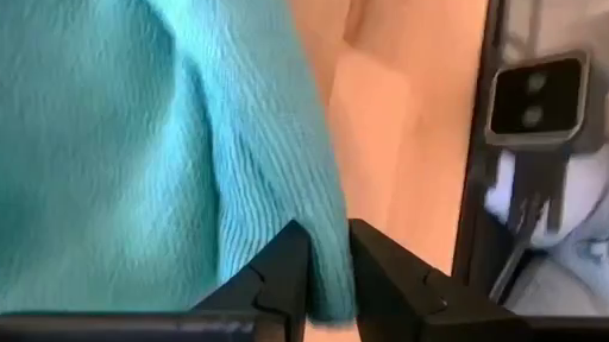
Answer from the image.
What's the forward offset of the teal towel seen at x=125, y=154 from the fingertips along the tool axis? about 1.6cm
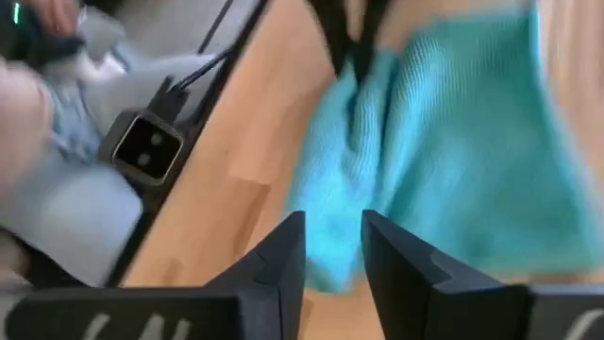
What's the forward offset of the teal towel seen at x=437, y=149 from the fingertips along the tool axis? about 6.1cm
